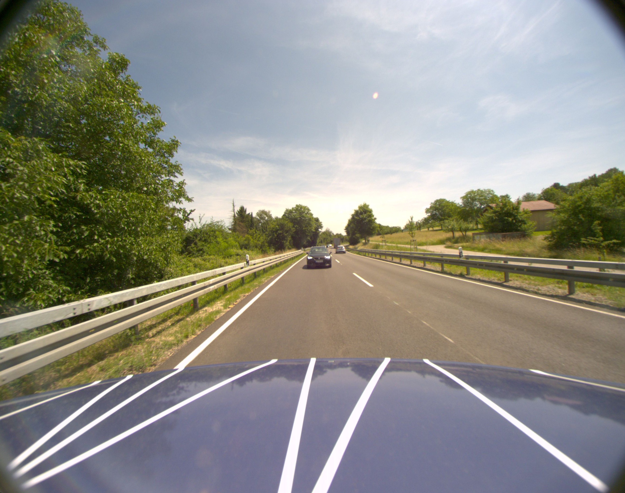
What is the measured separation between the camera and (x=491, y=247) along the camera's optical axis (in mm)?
24007

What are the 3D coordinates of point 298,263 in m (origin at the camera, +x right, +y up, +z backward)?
(-1.52, -1.40, -21.43)

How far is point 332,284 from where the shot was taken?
30.6 ft

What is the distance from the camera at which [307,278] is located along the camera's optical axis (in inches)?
444

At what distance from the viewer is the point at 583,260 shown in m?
15.5

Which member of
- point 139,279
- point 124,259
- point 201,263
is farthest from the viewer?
point 201,263

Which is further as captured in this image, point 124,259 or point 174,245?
point 174,245

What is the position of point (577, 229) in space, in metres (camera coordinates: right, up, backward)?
(20.42, 1.51, -17.02)

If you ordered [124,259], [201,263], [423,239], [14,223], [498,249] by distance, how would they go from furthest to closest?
1. [423,239]
2. [498,249]
3. [201,263]
4. [124,259]
5. [14,223]

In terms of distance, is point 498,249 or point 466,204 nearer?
point 498,249

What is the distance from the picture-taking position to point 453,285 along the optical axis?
854 cm

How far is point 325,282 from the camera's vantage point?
10.2 m

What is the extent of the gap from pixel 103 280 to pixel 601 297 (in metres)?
16.0

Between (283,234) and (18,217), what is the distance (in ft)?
135

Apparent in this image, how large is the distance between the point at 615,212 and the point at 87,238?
3084 centimetres

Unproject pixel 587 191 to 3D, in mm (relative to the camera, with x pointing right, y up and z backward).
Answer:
(22279, 4718, -17880)

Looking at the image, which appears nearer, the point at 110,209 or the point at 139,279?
the point at 110,209

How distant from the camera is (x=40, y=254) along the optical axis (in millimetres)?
4915

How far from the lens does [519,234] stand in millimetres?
24536

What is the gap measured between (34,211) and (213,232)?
2376 centimetres

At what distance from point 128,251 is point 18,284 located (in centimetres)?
286

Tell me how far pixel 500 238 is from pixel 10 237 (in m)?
34.5

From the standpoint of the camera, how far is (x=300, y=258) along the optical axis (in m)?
29.4
